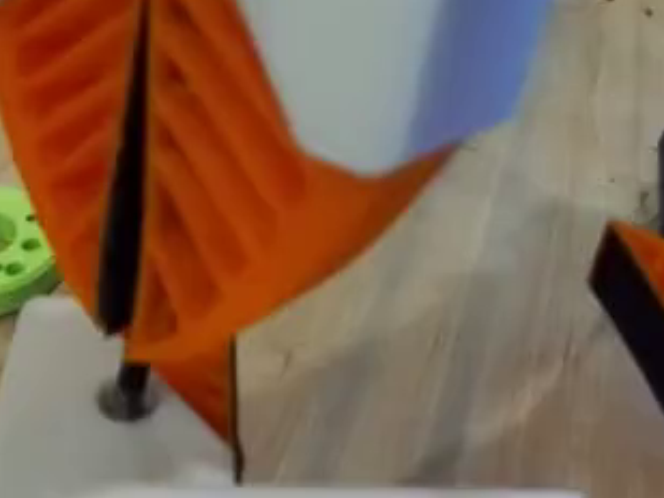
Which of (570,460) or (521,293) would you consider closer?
(570,460)

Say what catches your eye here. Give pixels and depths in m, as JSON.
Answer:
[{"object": "white holder", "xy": [76, 449], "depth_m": 0.119}]

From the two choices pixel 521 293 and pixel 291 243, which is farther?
pixel 521 293

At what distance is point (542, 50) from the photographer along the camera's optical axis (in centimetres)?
69.0

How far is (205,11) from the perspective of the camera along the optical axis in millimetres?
108

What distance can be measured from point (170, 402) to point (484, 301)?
1.047ft

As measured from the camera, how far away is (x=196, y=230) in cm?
12.3

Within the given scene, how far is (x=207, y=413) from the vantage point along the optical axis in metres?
0.134

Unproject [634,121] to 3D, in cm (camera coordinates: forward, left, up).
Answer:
(61.0, -22.2, 9.6)

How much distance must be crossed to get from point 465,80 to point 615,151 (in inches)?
20.17

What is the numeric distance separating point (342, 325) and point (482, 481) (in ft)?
0.332

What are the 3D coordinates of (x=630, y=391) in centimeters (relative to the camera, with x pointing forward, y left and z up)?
(39.9, -14.0, -6.7)

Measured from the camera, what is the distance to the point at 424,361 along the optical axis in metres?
0.393

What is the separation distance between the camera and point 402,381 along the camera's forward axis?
0.381m

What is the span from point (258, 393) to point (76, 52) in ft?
0.832

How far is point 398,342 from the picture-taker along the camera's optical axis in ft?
1.315

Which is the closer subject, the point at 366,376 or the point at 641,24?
the point at 366,376

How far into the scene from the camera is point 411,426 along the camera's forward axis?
0.362 metres
